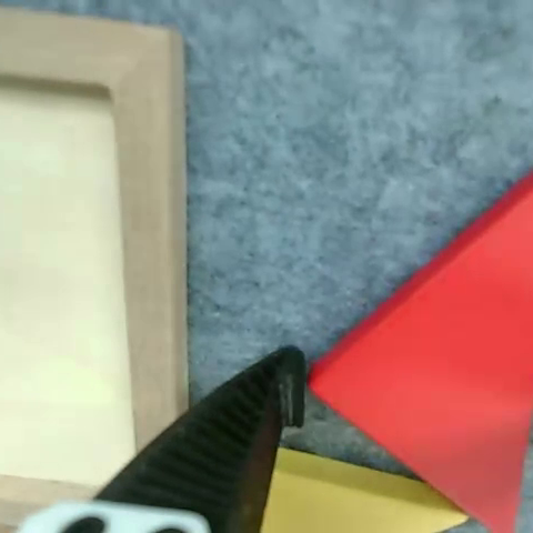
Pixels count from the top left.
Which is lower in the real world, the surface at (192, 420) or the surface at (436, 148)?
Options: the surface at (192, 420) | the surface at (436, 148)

the surface at (436, 148)

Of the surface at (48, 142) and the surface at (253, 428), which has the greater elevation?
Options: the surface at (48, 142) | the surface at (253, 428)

the surface at (253, 428)

